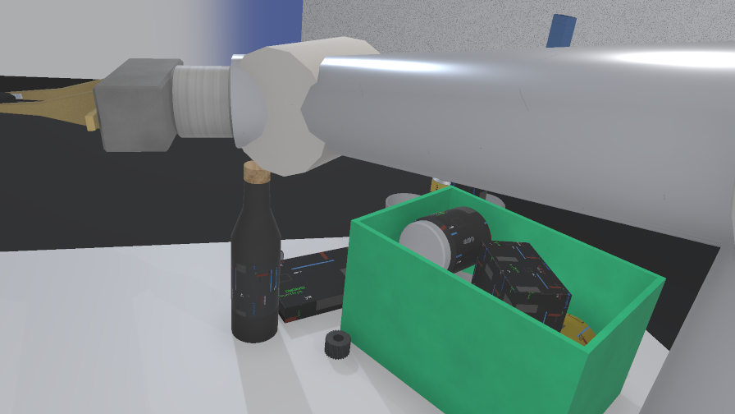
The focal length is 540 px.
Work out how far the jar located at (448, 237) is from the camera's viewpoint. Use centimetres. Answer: About 66.2 centimeters.
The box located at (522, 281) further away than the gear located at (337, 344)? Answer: No.
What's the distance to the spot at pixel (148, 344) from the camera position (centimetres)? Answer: About 66.4 centimeters.
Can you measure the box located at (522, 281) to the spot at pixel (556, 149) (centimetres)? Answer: About 37.1 centimeters.
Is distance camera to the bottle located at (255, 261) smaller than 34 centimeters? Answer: No.
